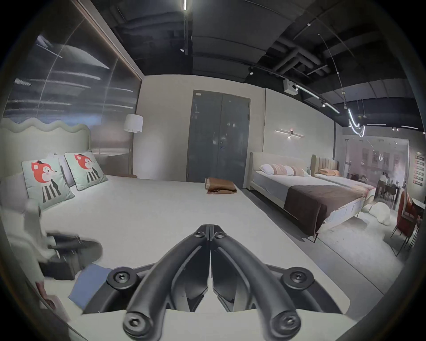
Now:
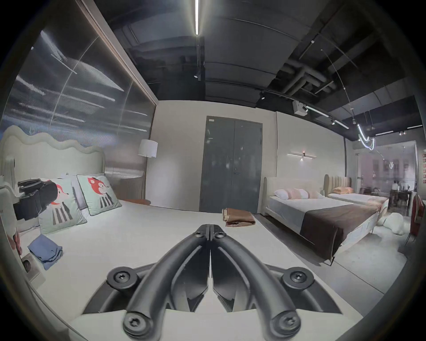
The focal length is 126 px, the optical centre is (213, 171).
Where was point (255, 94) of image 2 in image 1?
[243, 69]
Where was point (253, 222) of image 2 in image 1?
[235, 191]
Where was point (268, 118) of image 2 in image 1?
[256, 94]
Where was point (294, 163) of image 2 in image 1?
[282, 140]
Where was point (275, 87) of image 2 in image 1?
[266, 64]
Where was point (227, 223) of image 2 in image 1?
[209, 191]
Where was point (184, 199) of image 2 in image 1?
[170, 174]
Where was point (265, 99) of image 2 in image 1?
[254, 75]
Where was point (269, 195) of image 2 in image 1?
[255, 170]
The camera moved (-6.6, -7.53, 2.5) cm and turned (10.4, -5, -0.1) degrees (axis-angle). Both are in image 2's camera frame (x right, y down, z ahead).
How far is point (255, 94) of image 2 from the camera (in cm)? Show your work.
In image 1: (243, 69)
Lens distortion: too large to triangulate
Estimated depth ≈ 243.7 cm
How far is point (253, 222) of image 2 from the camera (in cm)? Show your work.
In image 1: (235, 191)
Lens distortion: too large to triangulate
Estimated depth ≈ 103.6 cm
